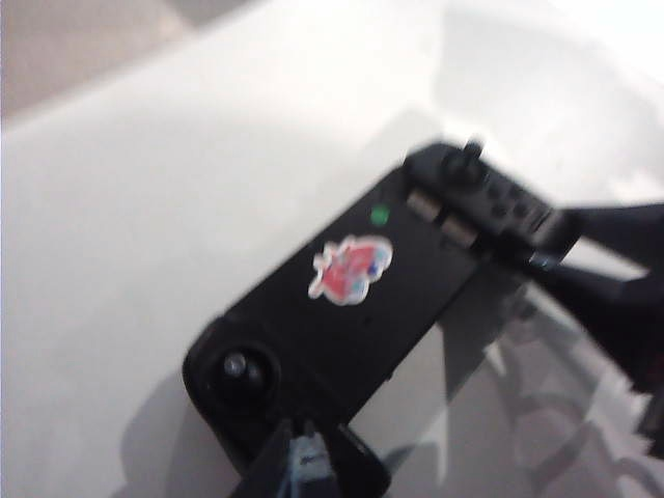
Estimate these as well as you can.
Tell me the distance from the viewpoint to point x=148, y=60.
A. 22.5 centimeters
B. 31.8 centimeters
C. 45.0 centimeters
B. 31.8 centimeters
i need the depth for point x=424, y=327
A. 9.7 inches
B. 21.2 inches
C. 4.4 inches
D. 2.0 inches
A. 9.7 inches
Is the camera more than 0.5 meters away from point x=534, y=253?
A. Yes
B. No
B. No
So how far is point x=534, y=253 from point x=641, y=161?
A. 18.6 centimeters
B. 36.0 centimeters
A. 18.6 centimeters
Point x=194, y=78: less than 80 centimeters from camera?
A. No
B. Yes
B. Yes
